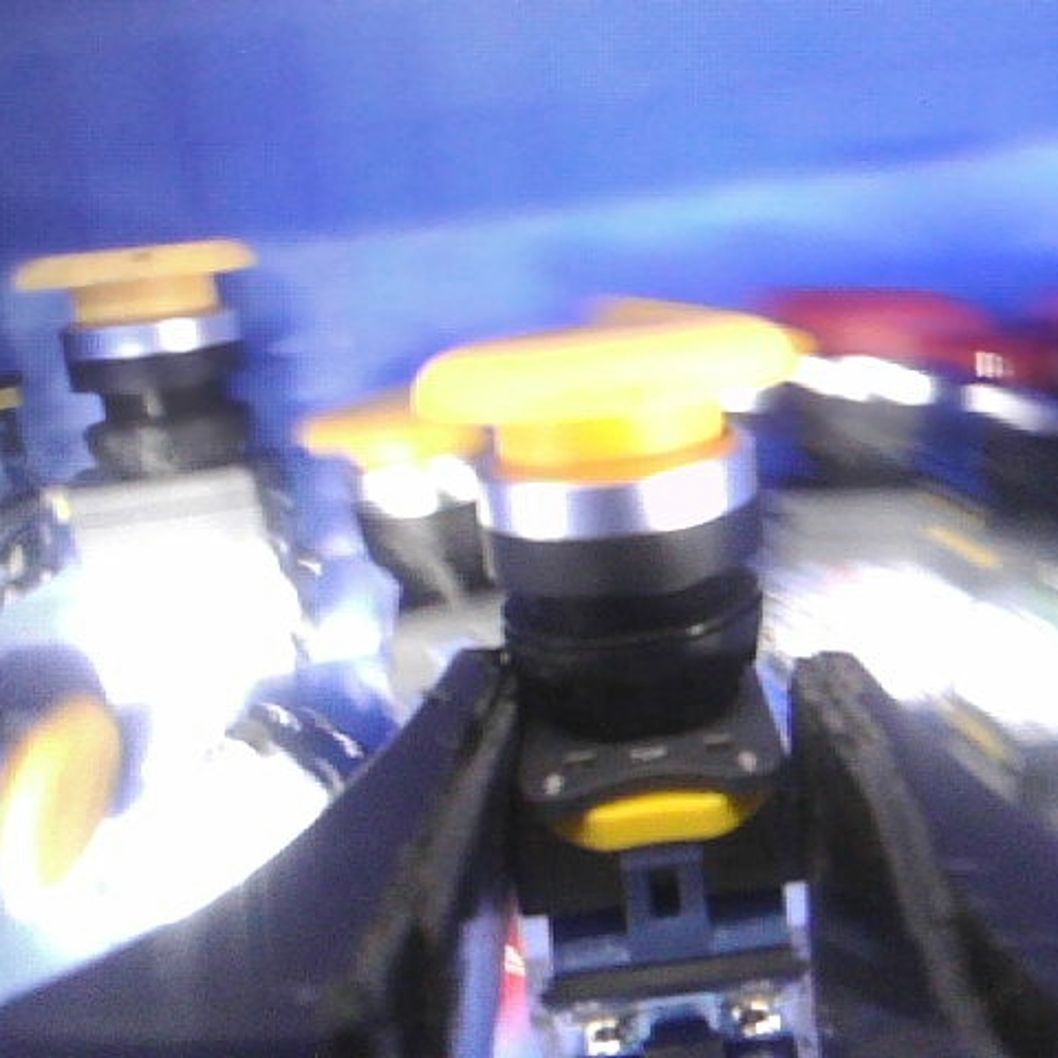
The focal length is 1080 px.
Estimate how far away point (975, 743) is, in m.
0.203
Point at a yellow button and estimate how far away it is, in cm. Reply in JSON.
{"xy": [133, 285], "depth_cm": 17.7}
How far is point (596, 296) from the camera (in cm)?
22.1
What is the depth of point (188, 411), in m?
0.183
